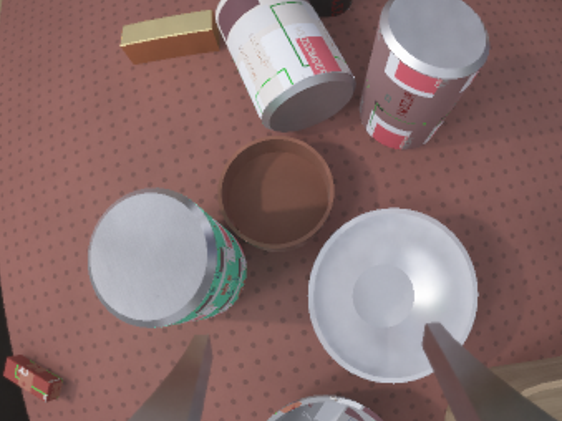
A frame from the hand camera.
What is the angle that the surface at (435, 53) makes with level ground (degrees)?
0 deg.
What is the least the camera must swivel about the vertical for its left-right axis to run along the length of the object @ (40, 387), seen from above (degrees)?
19 deg.
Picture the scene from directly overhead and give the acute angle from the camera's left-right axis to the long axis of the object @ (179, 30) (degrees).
4 deg.
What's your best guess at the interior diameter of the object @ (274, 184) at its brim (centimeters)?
7.6 cm.
